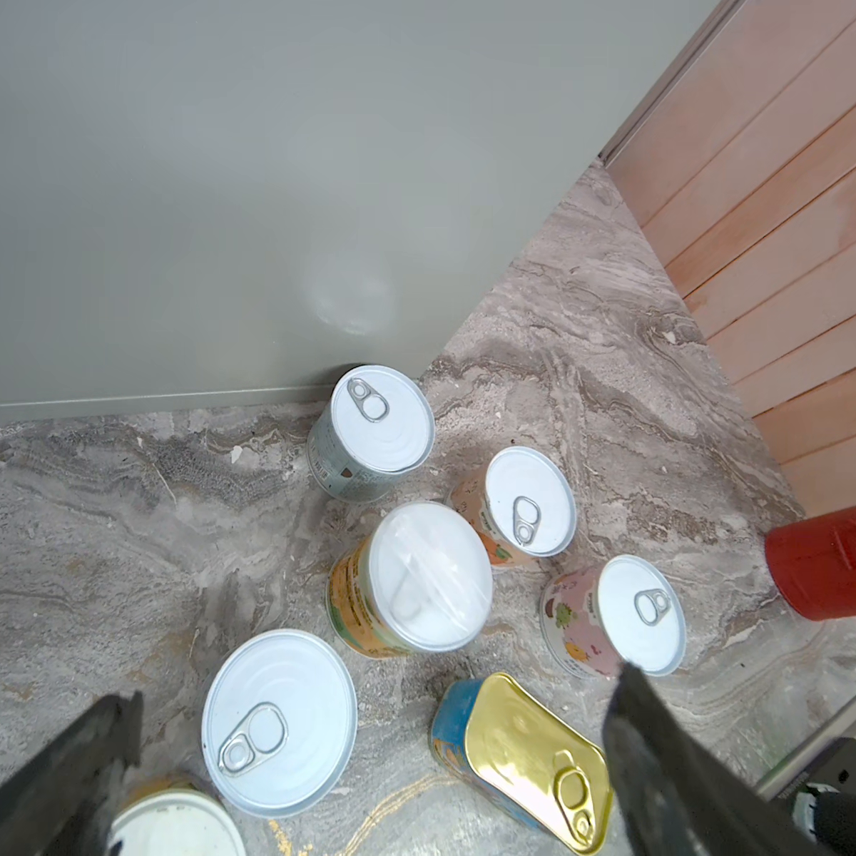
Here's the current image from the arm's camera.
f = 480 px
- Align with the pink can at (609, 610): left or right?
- right
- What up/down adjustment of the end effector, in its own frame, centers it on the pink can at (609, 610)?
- 153 mm down
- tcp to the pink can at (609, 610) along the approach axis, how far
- 177 mm
